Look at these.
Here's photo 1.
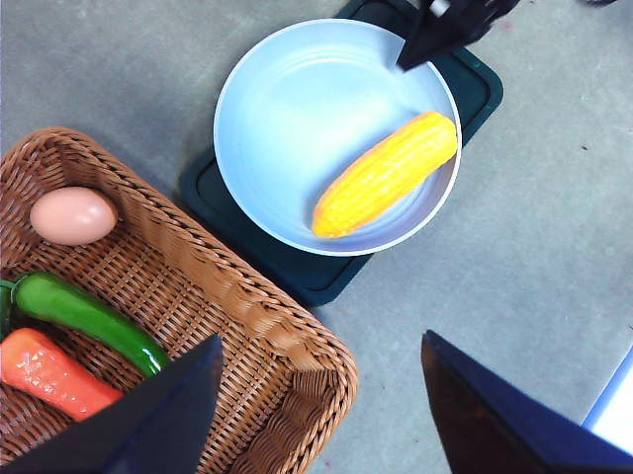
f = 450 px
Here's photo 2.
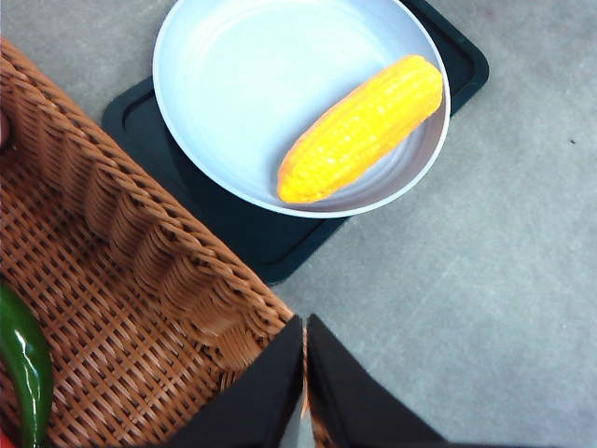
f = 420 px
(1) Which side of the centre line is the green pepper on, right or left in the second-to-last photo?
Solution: left
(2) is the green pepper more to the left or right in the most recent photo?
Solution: left
